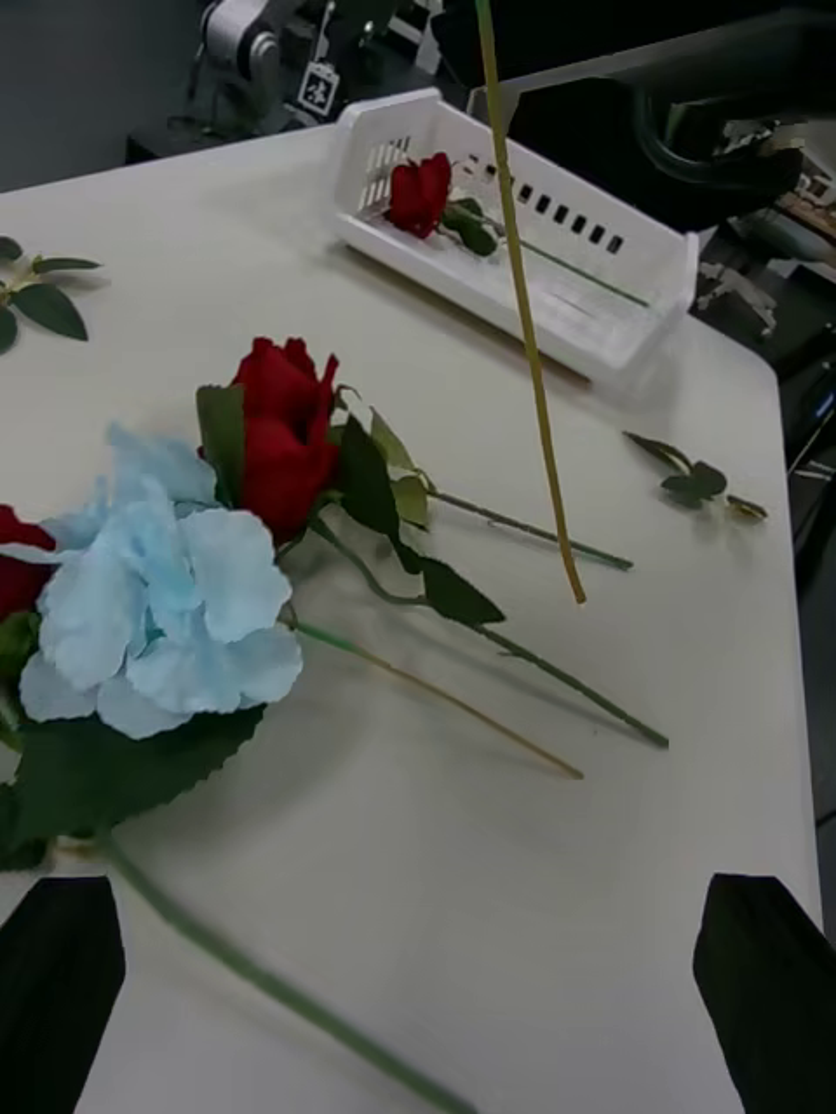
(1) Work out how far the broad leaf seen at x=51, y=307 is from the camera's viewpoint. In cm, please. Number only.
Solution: 45.7
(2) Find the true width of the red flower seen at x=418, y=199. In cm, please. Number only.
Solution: 5.8
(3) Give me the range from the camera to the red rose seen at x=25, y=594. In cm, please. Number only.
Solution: 26.5
